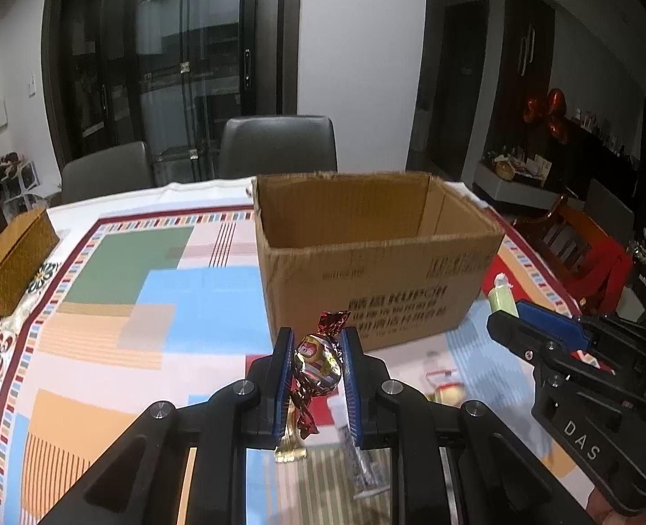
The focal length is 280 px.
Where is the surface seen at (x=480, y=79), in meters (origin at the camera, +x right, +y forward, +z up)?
(1.523, 1.913, 1.763)

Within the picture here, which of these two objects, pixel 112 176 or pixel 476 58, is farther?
pixel 476 58

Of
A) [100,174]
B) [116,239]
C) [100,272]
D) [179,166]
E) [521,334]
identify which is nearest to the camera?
[521,334]

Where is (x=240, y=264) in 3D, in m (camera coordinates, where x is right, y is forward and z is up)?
(-0.124, 0.406, -0.003)

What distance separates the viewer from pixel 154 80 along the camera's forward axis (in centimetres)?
103.8

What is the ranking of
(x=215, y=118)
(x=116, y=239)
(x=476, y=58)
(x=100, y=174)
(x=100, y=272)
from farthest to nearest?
(x=476, y=58) > (x=215, y=118) > (x=100, y=174) > (x=116, y=239) > (x=100, y=272)

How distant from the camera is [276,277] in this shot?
7.73 inches

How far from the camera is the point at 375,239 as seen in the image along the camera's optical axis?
38.1 cm

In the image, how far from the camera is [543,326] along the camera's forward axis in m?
0.12

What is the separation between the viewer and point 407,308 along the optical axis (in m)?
0.26

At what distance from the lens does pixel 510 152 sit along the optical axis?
2025mm

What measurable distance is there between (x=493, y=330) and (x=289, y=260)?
13.9 centimetres

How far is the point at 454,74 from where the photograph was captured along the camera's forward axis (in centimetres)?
236.5

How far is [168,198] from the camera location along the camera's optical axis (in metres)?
0.57

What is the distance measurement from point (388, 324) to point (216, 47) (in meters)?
1.47

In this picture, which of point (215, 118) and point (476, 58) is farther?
point (476, 58)

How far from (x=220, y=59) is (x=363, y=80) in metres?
0.72

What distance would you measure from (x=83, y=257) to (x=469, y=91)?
10.440ft

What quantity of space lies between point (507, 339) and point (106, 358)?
0.40 meters

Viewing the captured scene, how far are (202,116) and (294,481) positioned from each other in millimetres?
1559

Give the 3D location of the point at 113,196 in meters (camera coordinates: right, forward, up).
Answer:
(-0.586, 0.600, 0.188)

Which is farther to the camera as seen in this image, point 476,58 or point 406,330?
point 476,58

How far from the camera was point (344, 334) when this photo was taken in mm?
111
